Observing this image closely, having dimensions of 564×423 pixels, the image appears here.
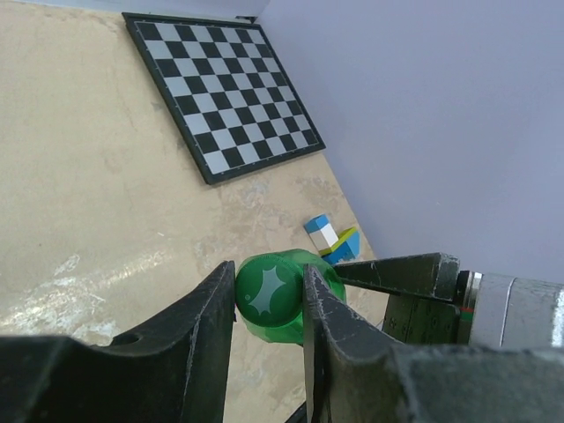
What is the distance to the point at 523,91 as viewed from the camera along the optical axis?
528 mm

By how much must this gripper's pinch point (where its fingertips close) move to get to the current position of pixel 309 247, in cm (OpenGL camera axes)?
(5.0, -3.7, -49.9)

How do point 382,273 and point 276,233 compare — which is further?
point 276,233

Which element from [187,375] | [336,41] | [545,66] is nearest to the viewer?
[187,375]

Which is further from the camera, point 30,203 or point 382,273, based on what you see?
point 30,203

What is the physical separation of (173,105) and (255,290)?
486 millimetres

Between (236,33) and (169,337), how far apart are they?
2.460 feet

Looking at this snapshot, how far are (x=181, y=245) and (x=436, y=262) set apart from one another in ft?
1.321

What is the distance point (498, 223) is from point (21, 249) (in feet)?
2.308

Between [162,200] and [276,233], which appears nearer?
[162,200]

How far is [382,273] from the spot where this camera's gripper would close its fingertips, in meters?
0.074

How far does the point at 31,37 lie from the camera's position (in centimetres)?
46.5

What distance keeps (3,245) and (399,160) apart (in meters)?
0.633

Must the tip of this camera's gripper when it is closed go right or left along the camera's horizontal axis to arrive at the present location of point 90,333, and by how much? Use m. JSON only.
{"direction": "left", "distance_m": 0.217}

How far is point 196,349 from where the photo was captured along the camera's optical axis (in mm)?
67

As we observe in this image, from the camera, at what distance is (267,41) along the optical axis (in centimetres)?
75.8

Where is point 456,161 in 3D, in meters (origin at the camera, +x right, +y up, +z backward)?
(0.304, 0.095, -0.617)

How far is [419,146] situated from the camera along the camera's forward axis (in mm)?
651

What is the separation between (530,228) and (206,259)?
0.535 meters

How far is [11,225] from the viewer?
37.9 cm

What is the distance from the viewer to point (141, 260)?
1.483 feet

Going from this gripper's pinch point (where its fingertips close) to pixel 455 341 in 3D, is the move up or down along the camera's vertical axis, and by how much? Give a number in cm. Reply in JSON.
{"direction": "down", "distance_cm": 3.2}

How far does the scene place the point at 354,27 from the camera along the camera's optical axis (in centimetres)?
66.8

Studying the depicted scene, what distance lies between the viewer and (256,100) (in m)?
0.669

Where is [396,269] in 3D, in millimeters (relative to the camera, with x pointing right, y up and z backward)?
(58, -29, -182)

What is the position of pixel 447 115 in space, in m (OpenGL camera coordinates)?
(0.283, 0.175, -0.606)

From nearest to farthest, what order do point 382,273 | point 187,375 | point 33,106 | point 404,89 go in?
point 187,375, point 382,273, point 33,106, point 404,89
